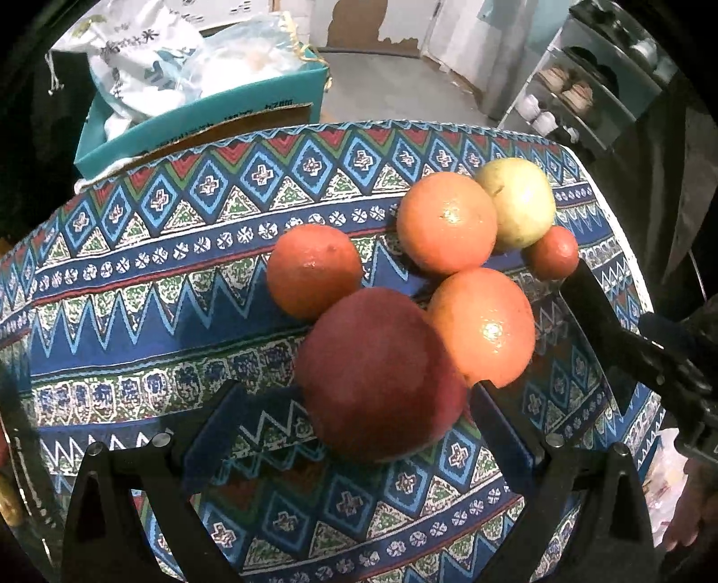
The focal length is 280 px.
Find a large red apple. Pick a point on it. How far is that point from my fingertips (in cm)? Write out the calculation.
Where the fingertips would meet: pixel (356, 374), depth ≈ 13.1 cm
Large red apple: pixel (382, 385), depth ≈ 8.2 cm
Forward = object depth - fingertip depth = 8.2 - 13.1 = -4.9 cm
Right of the fingertips ≈ 0.8 cm
Down from the fingertips ≈ -0.9 cm
Straight-line distance = sqrt(forward^2 + right^2 + down^2) = sqrt((-4.9)^2 + 0.8^2 + (-0.9)^2) = 5.0 cm
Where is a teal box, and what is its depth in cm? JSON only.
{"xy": [300, 88], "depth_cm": 27.2}
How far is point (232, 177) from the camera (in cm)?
15.6
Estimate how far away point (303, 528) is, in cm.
10.9
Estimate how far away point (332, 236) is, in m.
0.125
